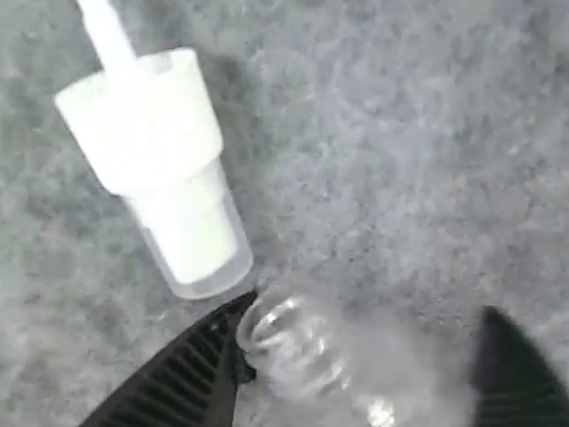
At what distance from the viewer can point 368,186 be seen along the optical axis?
128 mm

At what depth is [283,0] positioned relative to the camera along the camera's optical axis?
0.112 meters

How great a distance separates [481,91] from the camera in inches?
4.85

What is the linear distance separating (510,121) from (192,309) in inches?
3.38

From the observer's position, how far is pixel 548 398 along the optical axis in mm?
95

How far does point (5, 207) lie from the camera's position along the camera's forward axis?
118 millimetres

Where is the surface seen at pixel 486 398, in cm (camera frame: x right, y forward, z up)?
(3.6, 9.6, -3.3)

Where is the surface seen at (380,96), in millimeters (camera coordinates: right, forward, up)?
(21, 121, 26)

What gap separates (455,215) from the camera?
0.133 m

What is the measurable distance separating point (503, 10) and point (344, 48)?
0.117ft

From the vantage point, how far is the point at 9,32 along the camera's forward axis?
0.107m

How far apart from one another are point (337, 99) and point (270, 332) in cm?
5.5

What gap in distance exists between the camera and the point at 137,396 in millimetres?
98

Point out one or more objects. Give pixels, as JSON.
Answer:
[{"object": "clear bottle", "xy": [313, 362]}]

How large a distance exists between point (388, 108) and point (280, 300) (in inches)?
2.01
